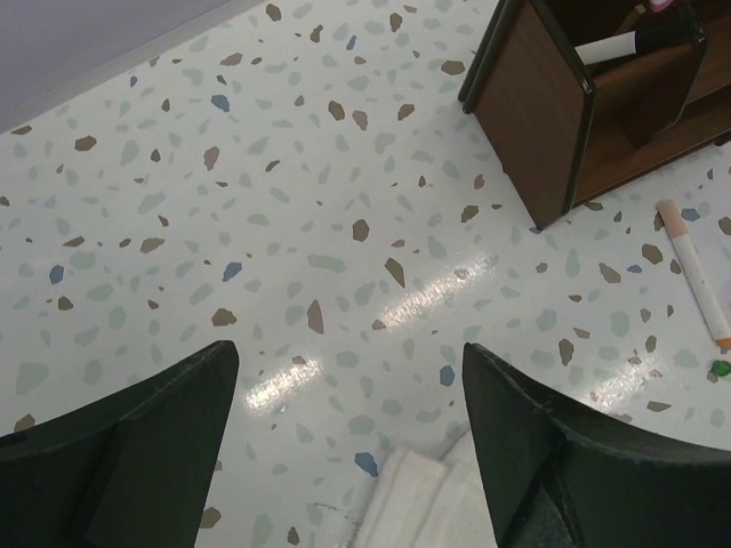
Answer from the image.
Identify whether the dark brown wooden organizer at [575, 131] is left or right of the gripper in the image.
Answer: right
In this picture, how far from the camera is the dark brown wooden organizer at [575, 131]? (in mm)
Answer: 268 mm
